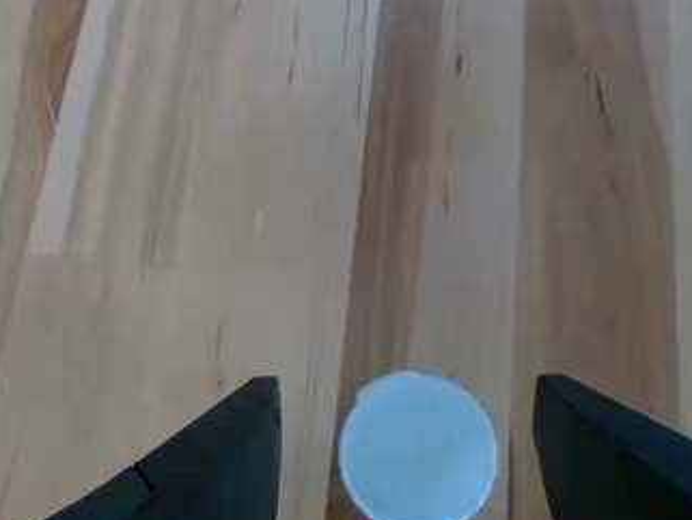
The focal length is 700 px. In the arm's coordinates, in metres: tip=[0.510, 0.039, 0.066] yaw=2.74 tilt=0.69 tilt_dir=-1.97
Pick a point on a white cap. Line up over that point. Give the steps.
White cap: pixel (417, 441)
Where the gripper would land: (417, 411)
Offset right in the picture ≈ 0.000 m
Offset up in the picture ≈ -0.004 m
Picture right, in the arm's axes = (cos(yaw), sin(yaw)) = (cos(2.74), sin(2.74)) = (-0.920, 0.391)
Picture up, in the arm's axes = (-sin(yaw), cos(yaw)) = (-0.391, -0.920)
Move = offset right × picture right + offset up × picture up = 0.000 × (-0.920, 0.391) + (-0.004) × (-0.391, -0.920) = (0.002, 0.004) m
Target = tip + move = (0.510, 0.039) + (0.002, 0.004) = (0.512, 0.043) m
Length of the move = √(0.002² + 0.004²) = 0.004 m
Lined up before moving (within 0.02 m)? 0.004 < 0.02, so yes
